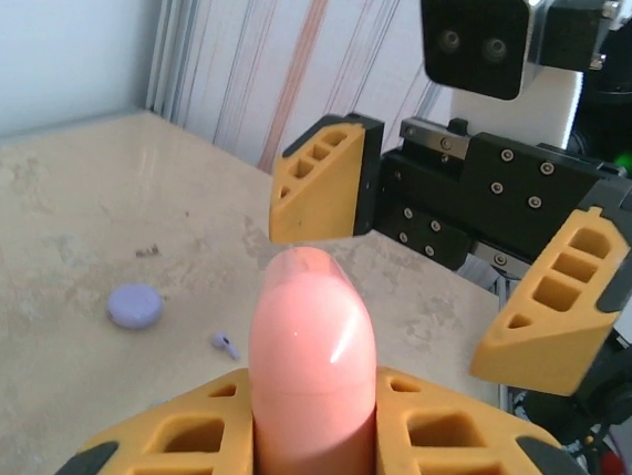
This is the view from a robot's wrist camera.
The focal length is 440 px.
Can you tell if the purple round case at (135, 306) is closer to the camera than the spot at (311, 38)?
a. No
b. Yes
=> b.
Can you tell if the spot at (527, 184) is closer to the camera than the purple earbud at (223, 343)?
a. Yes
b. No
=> a.
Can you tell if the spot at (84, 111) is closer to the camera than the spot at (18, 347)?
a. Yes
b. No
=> b.
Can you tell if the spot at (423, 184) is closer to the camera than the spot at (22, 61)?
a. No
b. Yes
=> b.
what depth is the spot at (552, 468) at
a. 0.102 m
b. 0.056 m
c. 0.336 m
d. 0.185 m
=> b.
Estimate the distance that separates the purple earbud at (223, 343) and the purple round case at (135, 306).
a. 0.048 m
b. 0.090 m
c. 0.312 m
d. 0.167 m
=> b.
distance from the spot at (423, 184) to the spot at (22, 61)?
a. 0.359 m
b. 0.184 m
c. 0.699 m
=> c.
